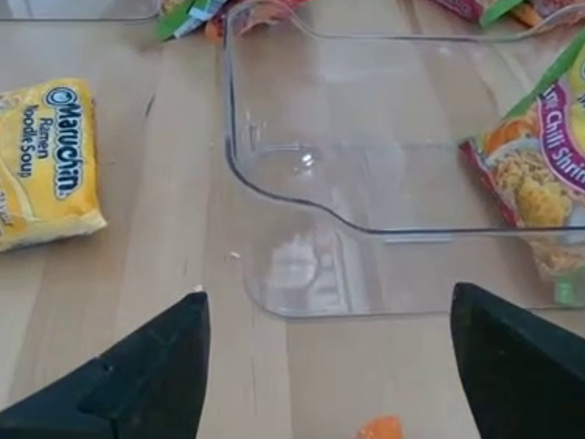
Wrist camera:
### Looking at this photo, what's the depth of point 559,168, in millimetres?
302 mm

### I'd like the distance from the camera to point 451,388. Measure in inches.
10.2 in

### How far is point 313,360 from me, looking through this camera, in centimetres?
26.3 cm

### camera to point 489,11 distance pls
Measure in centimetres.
50.8 cm

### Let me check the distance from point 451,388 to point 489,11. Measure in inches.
15.7 in

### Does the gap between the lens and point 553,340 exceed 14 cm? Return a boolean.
False

